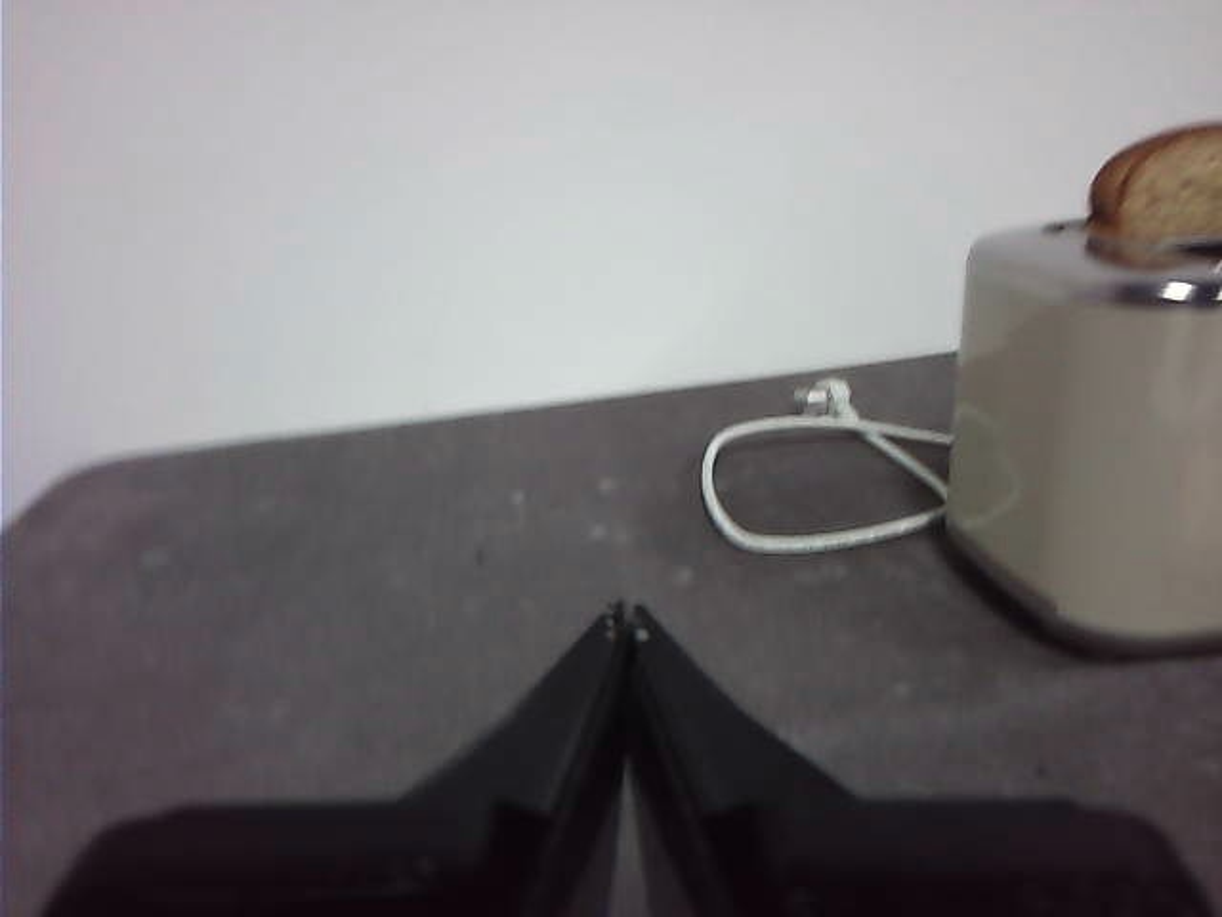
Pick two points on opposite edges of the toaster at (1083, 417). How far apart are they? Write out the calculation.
Real span: about 20.2 cm
Endpoints: (1083, 222), (1083, 637)
Span in the image = 637 - 222 = 415 px
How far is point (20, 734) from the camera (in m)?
0.416
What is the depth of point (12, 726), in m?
0.421
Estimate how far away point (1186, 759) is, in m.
0.346
